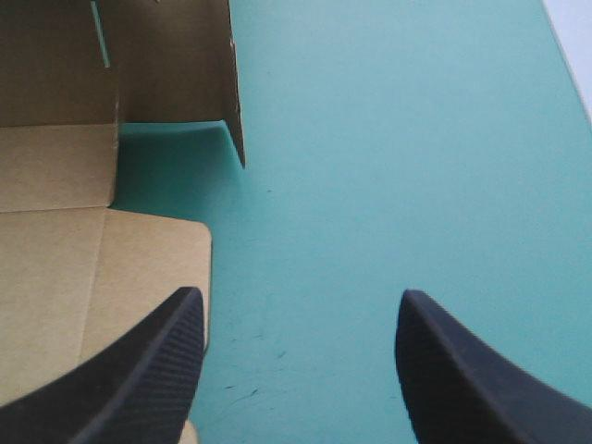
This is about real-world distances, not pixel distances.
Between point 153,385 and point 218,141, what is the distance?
15.87 inches

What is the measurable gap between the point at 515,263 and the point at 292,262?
0.192 meters

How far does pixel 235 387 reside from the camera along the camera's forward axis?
34.1 cm

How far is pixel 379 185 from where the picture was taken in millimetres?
440

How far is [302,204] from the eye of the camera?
1.390 ft

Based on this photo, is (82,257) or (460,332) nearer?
(460,332)

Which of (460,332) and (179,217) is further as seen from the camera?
(179,217)

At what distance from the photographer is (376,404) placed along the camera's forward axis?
1.100ft

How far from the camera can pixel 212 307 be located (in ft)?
1.230

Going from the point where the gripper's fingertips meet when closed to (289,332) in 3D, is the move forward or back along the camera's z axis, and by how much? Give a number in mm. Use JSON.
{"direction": "forward", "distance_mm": 241}

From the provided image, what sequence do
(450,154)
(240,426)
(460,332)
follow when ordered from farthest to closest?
(450,154) > (240,426) > (460,332)

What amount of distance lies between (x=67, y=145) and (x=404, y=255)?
0.344m

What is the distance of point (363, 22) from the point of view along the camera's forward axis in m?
0.590

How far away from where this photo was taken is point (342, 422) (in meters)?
0.329

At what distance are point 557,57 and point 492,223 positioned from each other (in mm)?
268

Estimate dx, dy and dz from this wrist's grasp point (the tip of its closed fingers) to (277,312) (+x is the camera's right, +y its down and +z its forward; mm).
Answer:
(-15, 59, 250)

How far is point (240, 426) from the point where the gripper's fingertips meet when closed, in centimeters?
24.4

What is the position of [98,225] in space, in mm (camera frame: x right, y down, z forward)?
(-178, 22, 416)

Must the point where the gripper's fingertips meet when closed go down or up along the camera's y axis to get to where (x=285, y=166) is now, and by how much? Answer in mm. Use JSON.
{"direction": "up", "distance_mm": 66}

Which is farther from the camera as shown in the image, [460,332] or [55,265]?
[55,265]

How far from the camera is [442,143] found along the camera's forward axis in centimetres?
47.3

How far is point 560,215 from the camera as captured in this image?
0.426 m

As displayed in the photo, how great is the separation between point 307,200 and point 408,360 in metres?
0.319

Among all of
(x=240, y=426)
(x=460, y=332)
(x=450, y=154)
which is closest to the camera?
(x=460, y=332)

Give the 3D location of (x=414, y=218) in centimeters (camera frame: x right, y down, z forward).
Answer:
(11.0, 1.7, 42.2)

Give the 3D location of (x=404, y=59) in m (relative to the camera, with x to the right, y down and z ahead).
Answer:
(0.131, -0.168, 0.549)

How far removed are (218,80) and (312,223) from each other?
15.5cm
